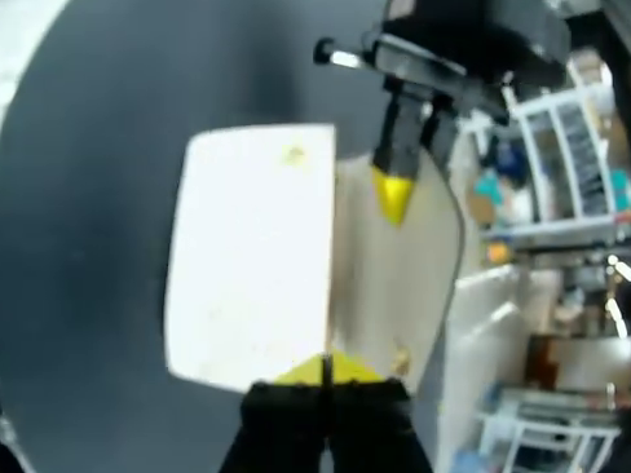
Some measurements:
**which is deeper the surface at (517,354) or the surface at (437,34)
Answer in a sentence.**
Depth comparison of the surface at (517,354) and the surface at (437,34): the farther is the surface at (517,354).

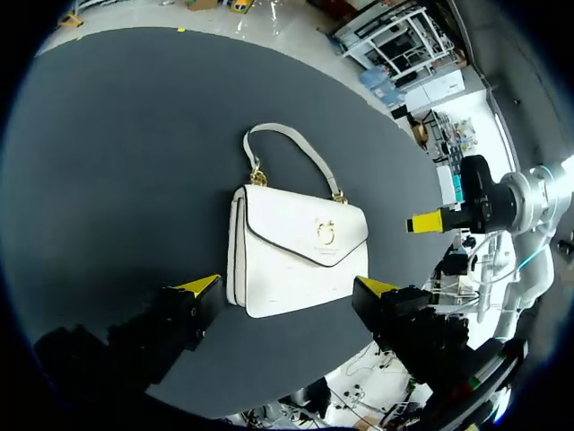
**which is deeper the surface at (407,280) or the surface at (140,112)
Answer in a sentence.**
Depth comparison of the surface at (407,280) and the surface at (140,112): the farther is the surface at (407,280).

